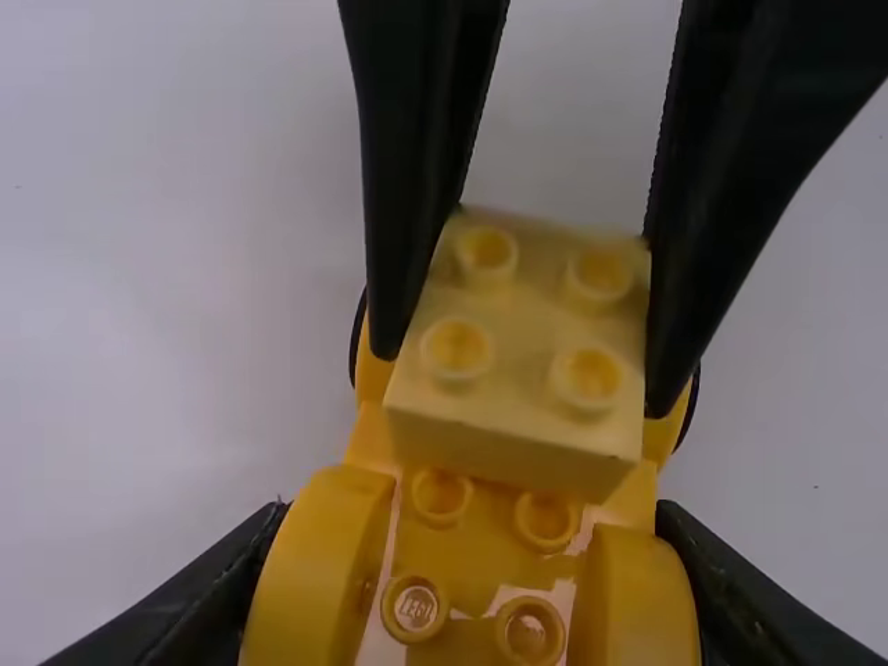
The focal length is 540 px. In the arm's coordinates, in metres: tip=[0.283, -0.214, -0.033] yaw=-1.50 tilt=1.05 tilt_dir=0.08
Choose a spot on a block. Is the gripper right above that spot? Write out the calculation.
Block: pixel (522, 326)
Spot straight below the gripper: (458, 534)
Error right in the picture ≈ 0.010 m
Error up in the picture ≈ 0.020 m
Picture right, in the arm's axes = (cos(yaw), sin(yaw)) = (cos(-1.50), sin(-1.50)) = (0.071, -0.997)
Picture up, in the arm's axes = (-sin(yaw), cos(yaw)) = (0.997, 0.071)
Move = error right × picture right + error up × picture up = 0.010 × (0.071, -0.997) + 0.020 × (0.997, 0.071) = (0.021, -0.009) m
New position = tip + move = (0.283, -0.214) + (0.021, -0.009) = (0.304, -0.223) m
Distance to move = √(0.021² + (-0.009)²) = 0.023 m
Lined up (within 0.02 m)? 0.023 ≥ 0.02, so no
